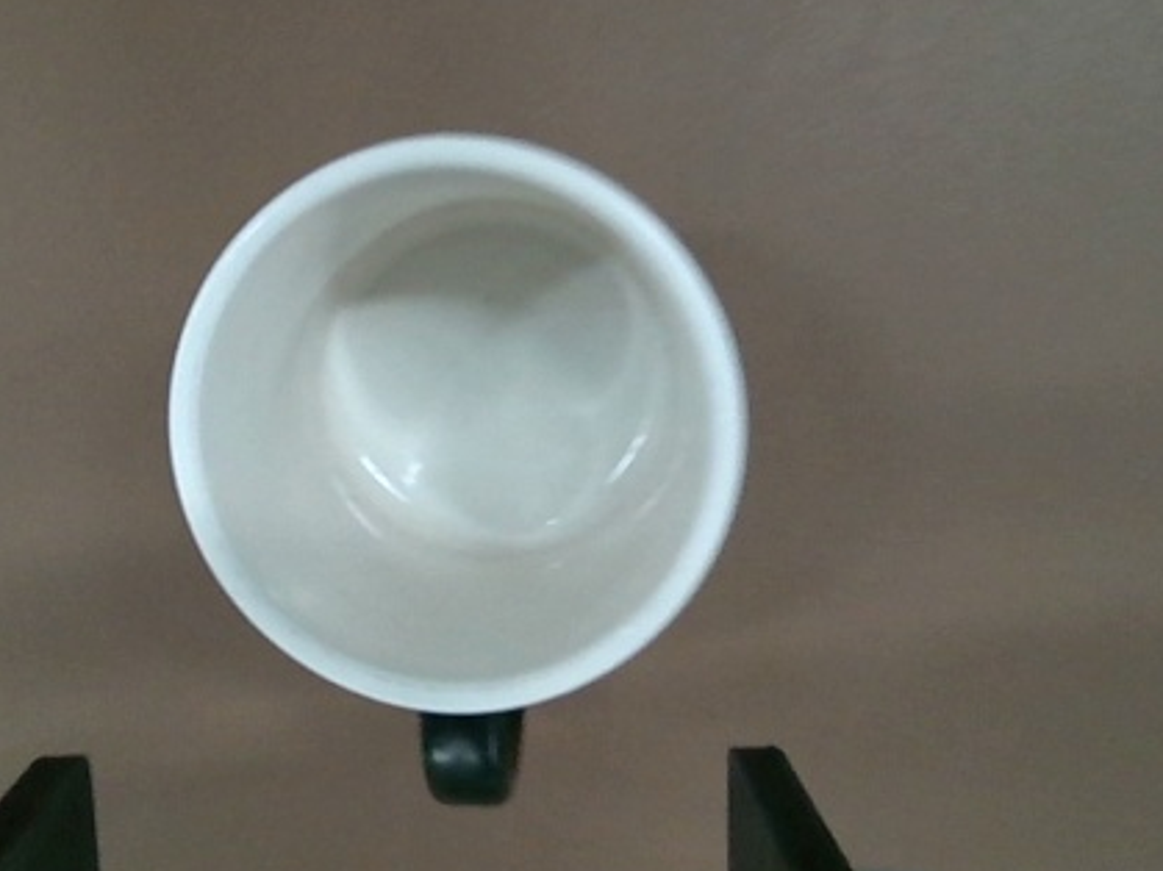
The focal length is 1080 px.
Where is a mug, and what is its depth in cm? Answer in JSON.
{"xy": [456, 423], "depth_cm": 23.6}
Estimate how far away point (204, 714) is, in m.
0.27
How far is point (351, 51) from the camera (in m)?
0.25
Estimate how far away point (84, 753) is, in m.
0.27
